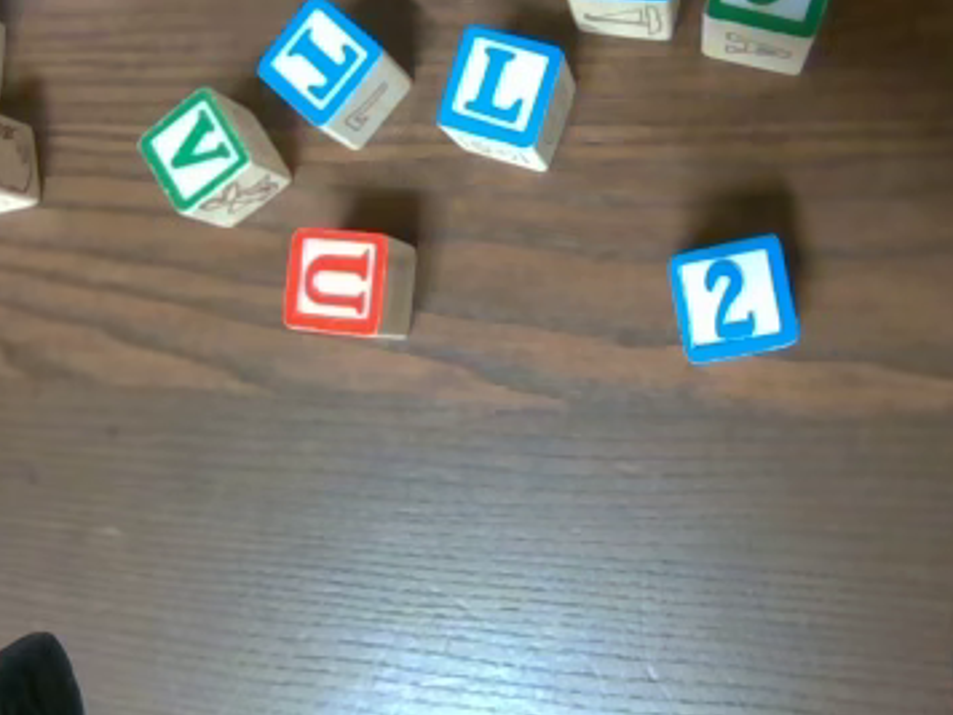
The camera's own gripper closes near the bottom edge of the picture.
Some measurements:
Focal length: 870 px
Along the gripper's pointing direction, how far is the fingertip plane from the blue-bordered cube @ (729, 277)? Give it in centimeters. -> 14.9
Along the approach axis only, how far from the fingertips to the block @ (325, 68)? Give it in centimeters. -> 19.8
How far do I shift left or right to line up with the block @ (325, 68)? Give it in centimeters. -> 4.9 to the left
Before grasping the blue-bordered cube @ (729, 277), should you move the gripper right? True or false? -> True.
